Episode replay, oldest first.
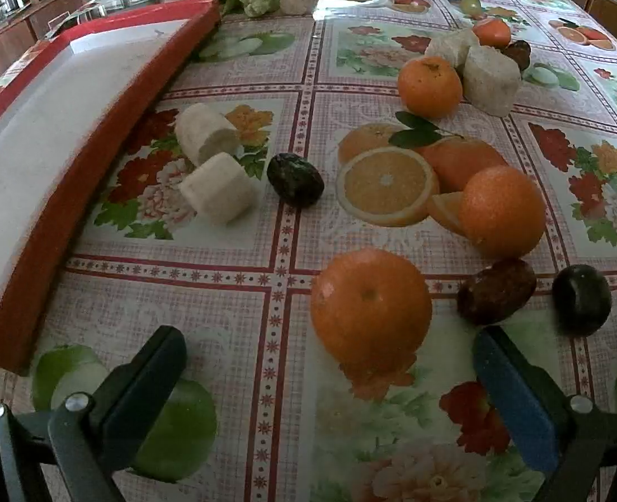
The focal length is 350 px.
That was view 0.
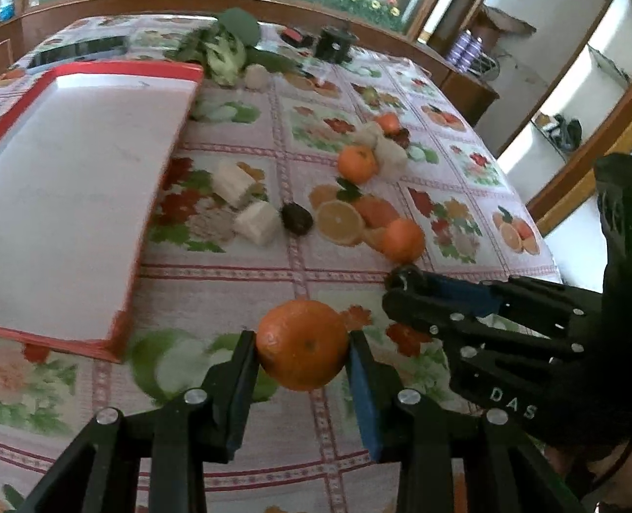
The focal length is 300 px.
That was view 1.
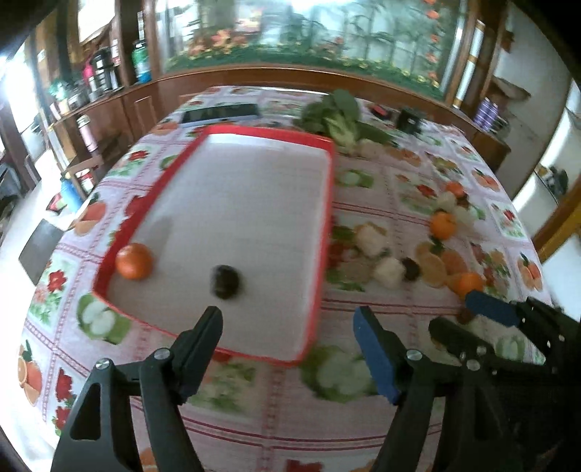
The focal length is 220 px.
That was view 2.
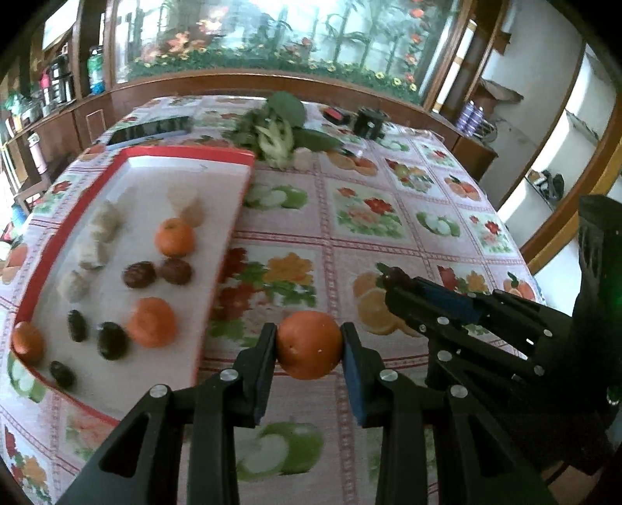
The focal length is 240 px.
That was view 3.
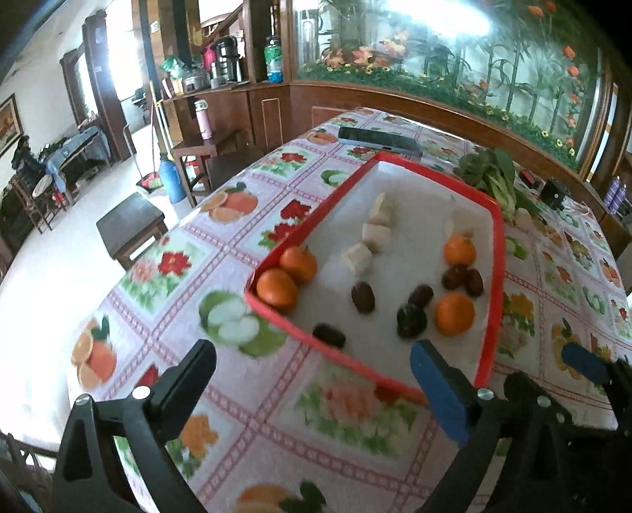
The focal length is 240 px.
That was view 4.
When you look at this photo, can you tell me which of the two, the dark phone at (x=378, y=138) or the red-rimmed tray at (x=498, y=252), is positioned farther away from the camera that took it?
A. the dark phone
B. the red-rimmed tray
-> A
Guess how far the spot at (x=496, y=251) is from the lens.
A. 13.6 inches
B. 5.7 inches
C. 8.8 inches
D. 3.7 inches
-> C
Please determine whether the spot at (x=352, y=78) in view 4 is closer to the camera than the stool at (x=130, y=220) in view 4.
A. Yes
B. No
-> B
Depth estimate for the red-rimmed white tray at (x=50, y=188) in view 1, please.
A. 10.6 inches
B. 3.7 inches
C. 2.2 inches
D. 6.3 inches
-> D
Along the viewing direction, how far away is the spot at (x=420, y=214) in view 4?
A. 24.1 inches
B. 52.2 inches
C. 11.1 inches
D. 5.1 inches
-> C
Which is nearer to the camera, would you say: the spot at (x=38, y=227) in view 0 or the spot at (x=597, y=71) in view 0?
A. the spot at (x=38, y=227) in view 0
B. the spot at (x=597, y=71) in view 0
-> A
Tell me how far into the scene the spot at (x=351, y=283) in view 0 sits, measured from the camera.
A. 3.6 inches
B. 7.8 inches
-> A
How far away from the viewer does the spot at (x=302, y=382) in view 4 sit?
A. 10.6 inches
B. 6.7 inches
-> B
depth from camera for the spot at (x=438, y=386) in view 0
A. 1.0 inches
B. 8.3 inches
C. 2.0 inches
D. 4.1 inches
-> D
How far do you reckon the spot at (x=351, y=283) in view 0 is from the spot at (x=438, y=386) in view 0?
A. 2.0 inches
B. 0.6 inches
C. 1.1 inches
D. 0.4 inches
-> A
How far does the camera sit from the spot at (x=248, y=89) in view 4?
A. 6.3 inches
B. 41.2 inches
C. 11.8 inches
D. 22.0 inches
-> B
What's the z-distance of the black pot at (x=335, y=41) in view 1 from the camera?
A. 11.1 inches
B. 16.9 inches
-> B
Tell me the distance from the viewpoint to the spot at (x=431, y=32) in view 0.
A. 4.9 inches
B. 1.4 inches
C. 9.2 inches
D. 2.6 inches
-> C
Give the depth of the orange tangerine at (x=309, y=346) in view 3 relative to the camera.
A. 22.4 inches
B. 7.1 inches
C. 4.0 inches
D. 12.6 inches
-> C
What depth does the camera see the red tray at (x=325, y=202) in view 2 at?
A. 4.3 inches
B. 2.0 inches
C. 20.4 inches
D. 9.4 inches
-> D
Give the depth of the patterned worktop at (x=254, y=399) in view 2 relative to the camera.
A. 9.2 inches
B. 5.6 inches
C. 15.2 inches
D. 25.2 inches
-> B
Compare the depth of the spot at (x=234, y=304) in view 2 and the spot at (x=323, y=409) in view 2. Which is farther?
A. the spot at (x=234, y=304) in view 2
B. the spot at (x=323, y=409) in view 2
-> A
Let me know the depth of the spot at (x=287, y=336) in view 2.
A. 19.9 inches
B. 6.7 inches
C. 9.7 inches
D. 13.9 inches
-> B
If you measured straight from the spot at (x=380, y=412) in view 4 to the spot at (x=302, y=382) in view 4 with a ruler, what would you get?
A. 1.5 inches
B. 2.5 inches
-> B
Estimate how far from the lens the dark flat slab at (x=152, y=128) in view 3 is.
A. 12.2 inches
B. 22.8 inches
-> A
